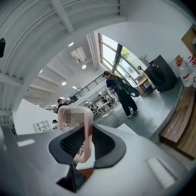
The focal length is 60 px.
how far away is the spot at (117, 47) from the camera in this shot

2.59 meters

Depth estimate for the spot at (89, 81), please.

6.87 meters

Length of the straight line joining the spot at (132, 74) and the spot at (120, 70)?

1.12 meters

Compute the depth of the spot at (48, 74) in camera coordinates.

4.34 meters

What's the depth to the spot at (125, 50)?

2.53 meters

If I'm looking through this camera, how far away is the spot at (114, 55)?

3.52 meters

